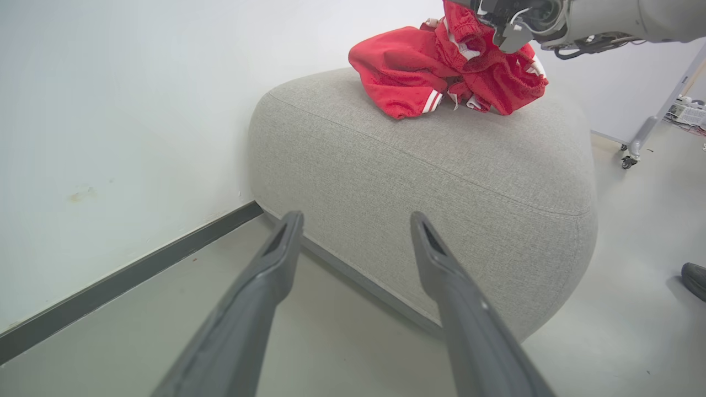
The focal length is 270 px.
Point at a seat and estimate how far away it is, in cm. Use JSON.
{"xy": [440, 182], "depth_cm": 32.9}
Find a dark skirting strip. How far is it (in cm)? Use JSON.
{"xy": [138, 275], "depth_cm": 49.6}
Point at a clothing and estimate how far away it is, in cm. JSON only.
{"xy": [419, 77], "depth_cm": 37.8}
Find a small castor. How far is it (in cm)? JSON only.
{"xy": [627, 161], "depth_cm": 124.0}
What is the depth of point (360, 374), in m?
0.440
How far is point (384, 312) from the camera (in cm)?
52.9
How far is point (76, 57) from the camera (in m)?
0.301
